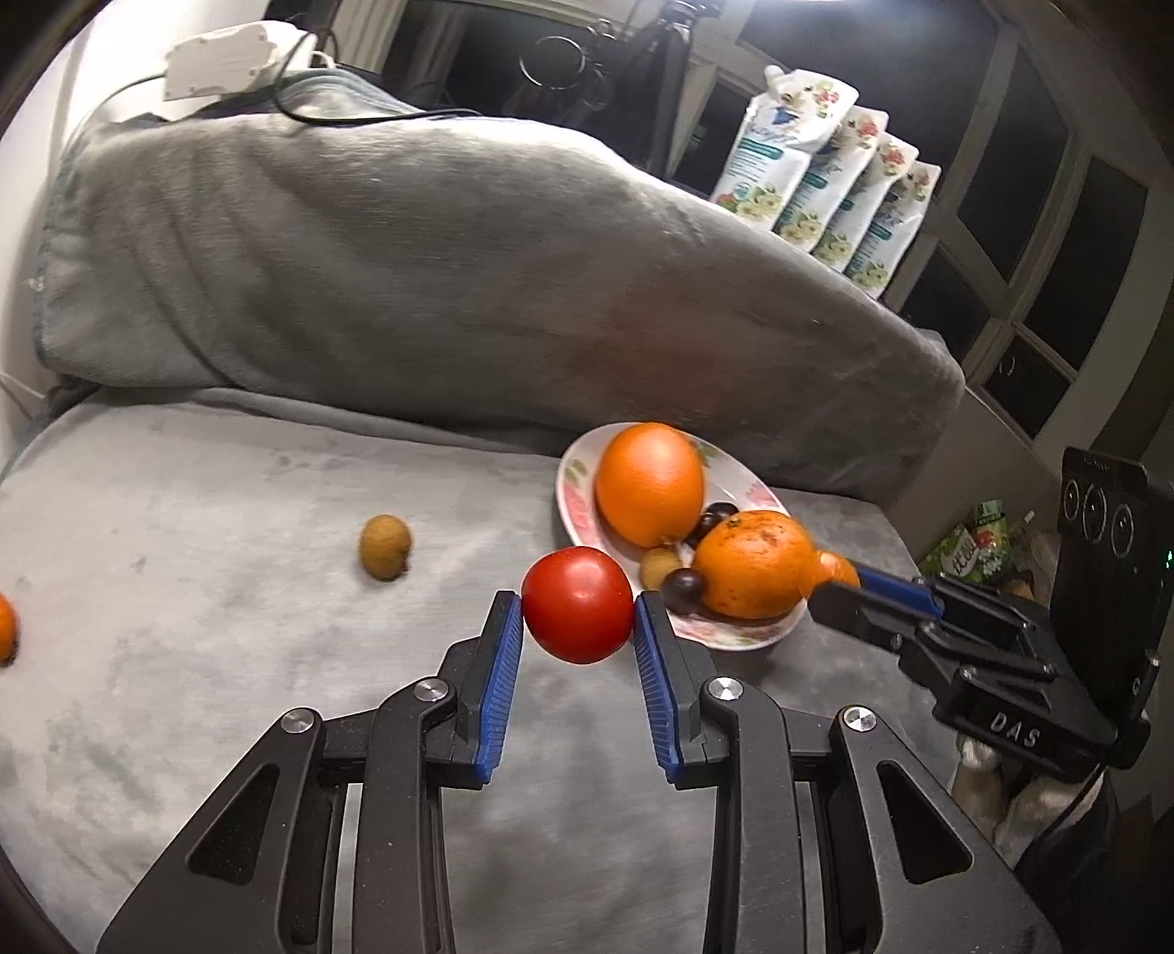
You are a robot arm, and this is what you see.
- Horizontally in the photo, is the path from the flowered plate at (727, 481) to the grey cushion at (495, 279) to the right or to the left?
= left
- left or right: which way does the brown round fruit at (385, 541) go to reach the red cherry tomato at (577, 594)?
= right
- If the gripper picked up the brown round fruit at (385, 541), would it bring it closer to the camera or farther from the camera to place it at the red cherry tomato at (577, 594)?
= closer
- Does the grey cushion at (495, 279) need to move down or up in the image so that it reaches the brown round fruit at (385, 541)?
= down
- The red cherry tomato at (577, 594) stays put; to reach it, must the flowered plate at (727, 481) move farther from the camera or closer to it?
= closer
- In image coordinates, must the red cherry tomato at (577, 594) move up or down to reach the grey cushion at (495, 279)?
= up
- The grey cushion at (495, 279) is staying where it is; to get the red cherry tomato at (577, 594) there, must it go farther from the camera or closer to it?
= farther
